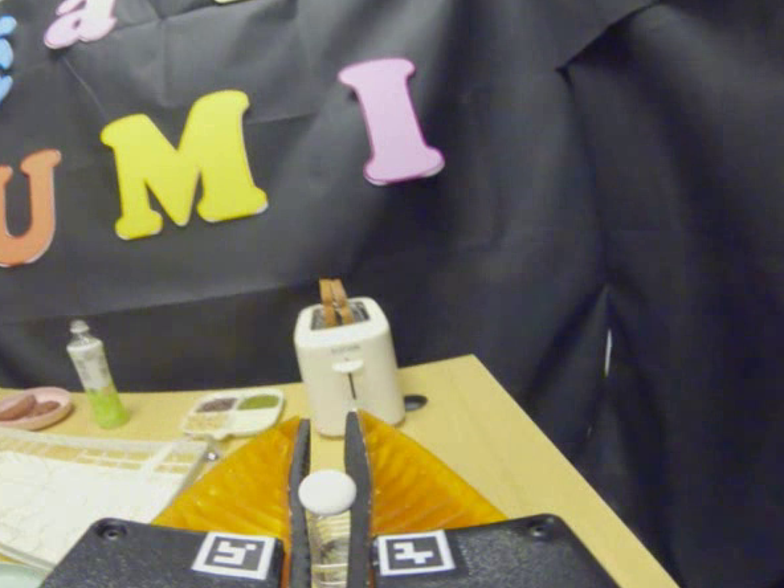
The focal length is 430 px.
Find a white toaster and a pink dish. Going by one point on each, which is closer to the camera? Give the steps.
White toaster: at (347, 358), depth ≈ 50.3 cm
Pink dish: at (17, 408), depth ≈ 59.7 cm
Depths: 50.3 < 59.7
Closer: white toaster
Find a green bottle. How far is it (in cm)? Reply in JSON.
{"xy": [88, 355], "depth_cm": 56.5}
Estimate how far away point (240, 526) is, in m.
0.068
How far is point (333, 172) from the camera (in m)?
0.771
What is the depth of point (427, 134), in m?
0.769
